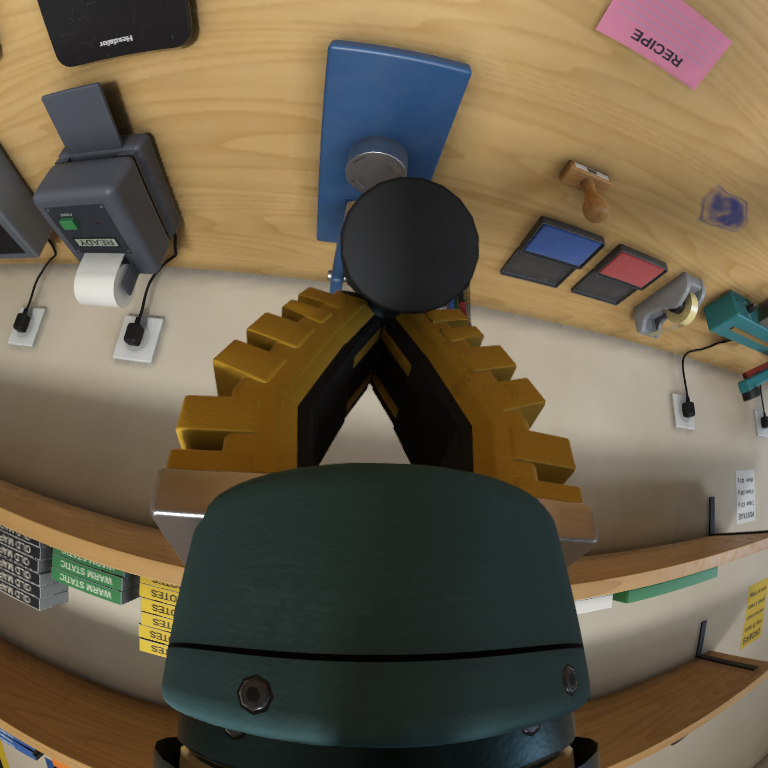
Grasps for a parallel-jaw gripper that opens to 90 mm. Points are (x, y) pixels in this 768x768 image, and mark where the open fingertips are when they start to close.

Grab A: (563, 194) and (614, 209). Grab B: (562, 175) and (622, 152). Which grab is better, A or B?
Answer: A

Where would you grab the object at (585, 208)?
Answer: [[565, 209], [619, 188]]

